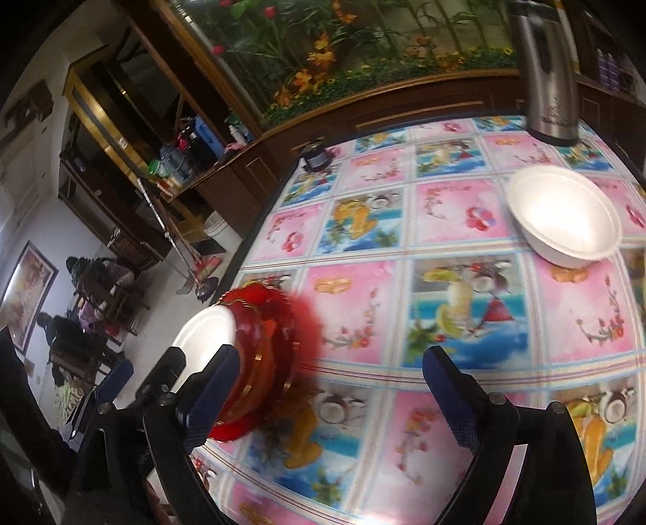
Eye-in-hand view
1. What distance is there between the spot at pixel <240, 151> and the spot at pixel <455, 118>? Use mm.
1255 mm
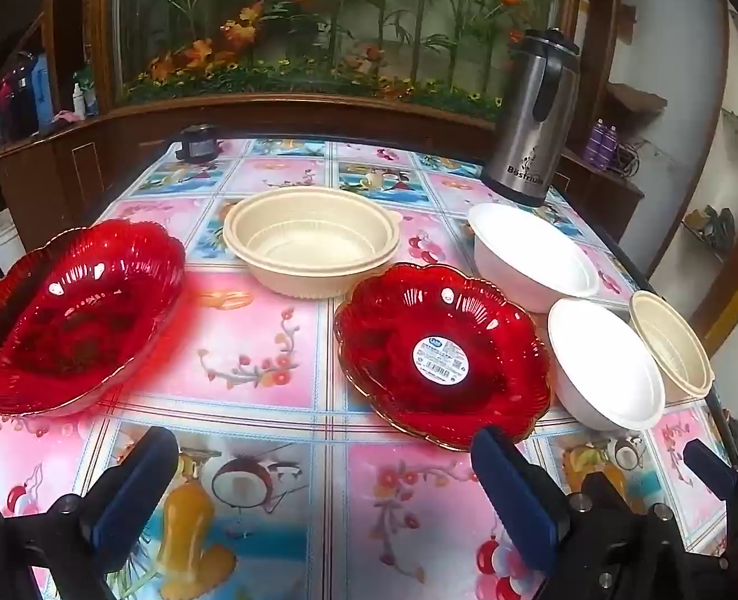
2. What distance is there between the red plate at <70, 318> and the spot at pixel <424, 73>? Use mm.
1374 mm
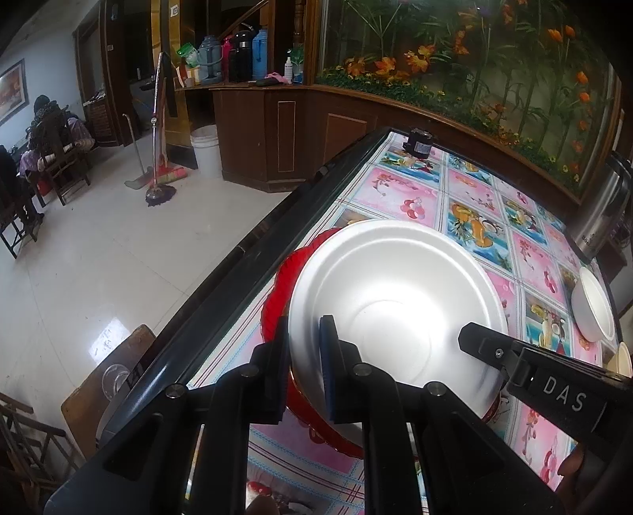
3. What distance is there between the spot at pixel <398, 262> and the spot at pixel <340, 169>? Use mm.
283 mm
